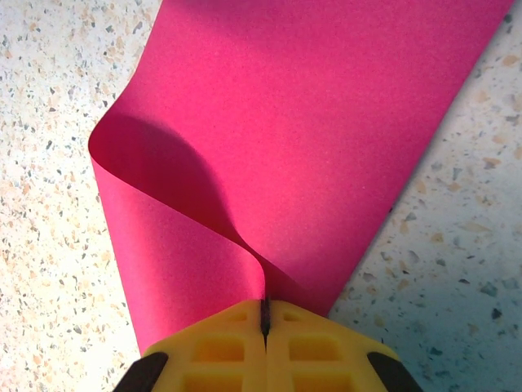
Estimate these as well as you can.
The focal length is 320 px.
How far away from the viewer does pixel (x=340, y=359) sit? Answer: 0.064m
Range to the sheet located at (x=326, y=122)? Answer: 0.084m
Estimate the camera's range to pixel (x=452, y=220). Answer: 0.076m
Farther one, pixel (x=470, y=239) or pixel (x=197, y=285)? Answer: pixel (x=197, y=285)
Which object lies further away from the lens, pixel (x=16, y=344) or pixel (x=213, y=277)? Answer: pixel (x=16, y=344)
Camera distance of pixel (x=454, y=121)? Answer: 0.075m
